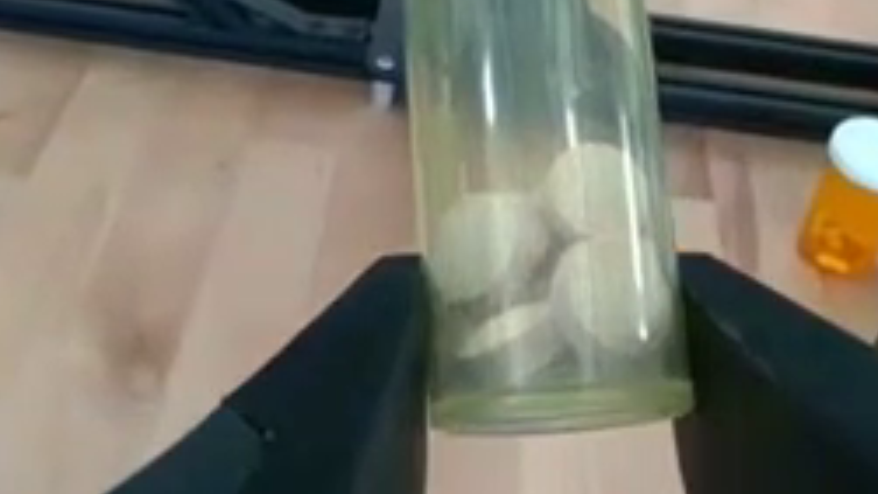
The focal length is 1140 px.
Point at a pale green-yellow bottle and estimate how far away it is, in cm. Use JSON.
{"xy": [540, 120], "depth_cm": 10.0}
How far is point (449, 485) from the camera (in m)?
0.43
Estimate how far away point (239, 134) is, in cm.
56.9
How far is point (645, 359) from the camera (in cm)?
9.4
